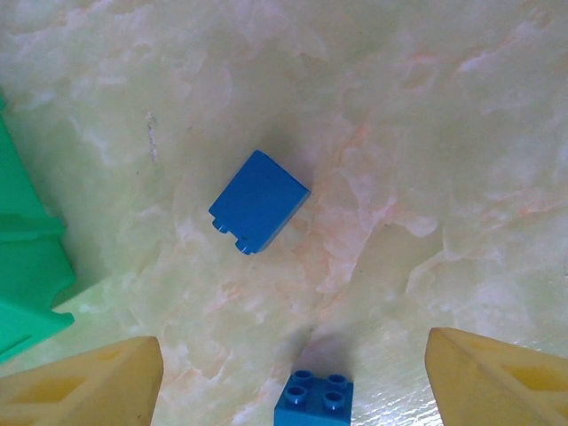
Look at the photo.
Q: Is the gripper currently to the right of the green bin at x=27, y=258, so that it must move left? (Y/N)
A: Y.
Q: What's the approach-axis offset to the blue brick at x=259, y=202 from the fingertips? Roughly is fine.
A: ~8 cm.
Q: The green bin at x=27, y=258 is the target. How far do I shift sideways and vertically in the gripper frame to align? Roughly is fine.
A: Left 13 cm, then down 2 cm.
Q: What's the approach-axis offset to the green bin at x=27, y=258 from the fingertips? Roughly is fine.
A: ~8 cm.
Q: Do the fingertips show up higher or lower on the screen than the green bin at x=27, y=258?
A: Lower.
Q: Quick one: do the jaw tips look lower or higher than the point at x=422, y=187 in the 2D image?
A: Lower.
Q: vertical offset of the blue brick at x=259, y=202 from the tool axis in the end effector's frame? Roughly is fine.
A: Up 1 cm.
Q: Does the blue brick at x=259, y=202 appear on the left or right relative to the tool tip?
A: Left.
